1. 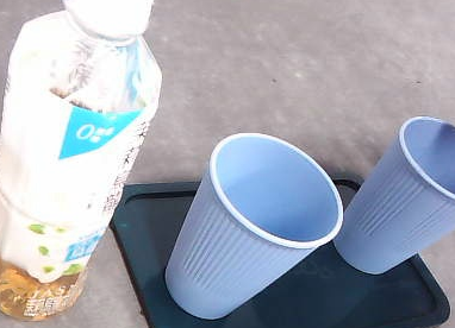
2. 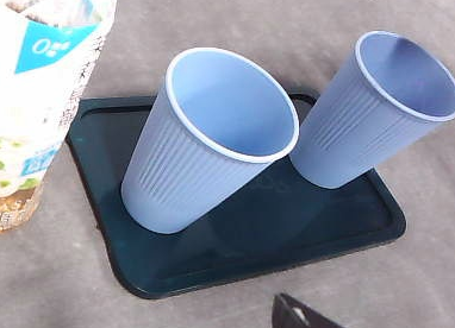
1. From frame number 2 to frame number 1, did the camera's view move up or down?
Up.
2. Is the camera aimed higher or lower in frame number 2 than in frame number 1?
Lower.
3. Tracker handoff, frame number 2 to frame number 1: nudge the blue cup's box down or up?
Down.
